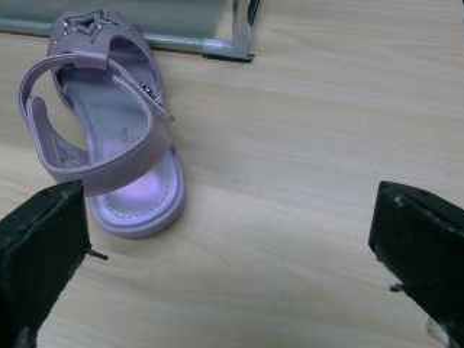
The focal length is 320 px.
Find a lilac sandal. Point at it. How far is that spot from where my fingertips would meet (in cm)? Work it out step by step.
Where the fingertips would meet: pixel (225, 192), depth ≈ 11.2 cm
Lilac sandal: pixel (100, 63), depth ≈ 15.6 cm
Ahead = object depth − fingertip depth = 15.6 − 11.2 = 4.4 cm
Right of the fingertips ≈ -5.9 cm
Down from the fingertips ≈ -6.2 cm
Distance = √(ahead² + right² + down²) = √(4.4² + (-5.9)² + (-6.2)²) = 9.6 cm
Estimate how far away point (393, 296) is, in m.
0.150
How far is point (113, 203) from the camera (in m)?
0.175
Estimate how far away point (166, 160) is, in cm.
18.1
